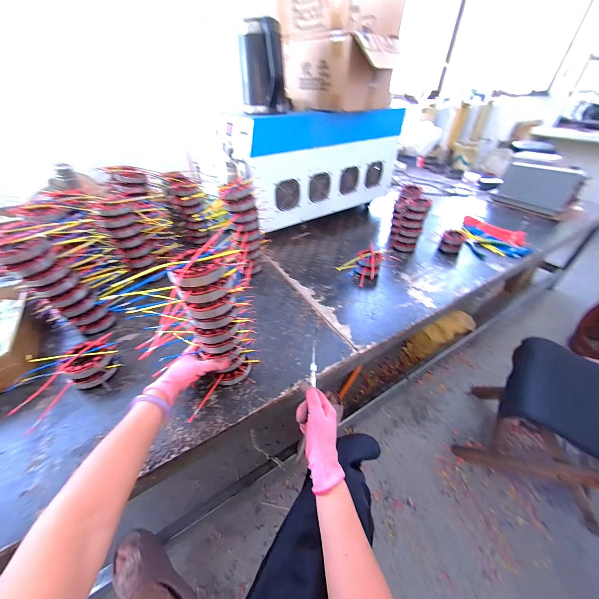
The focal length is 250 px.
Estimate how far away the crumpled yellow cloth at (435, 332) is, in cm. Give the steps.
Edge pixels: (406, 353), (471, 315)
Physical size: about 35.8 cm
Apparent size = sqrt((471 - 406)^2 + (353 - 315)^2) = 75 px
Depth = focal length * physical size / apparent size = 250 * 35.8 / 75 = 119.3 cm
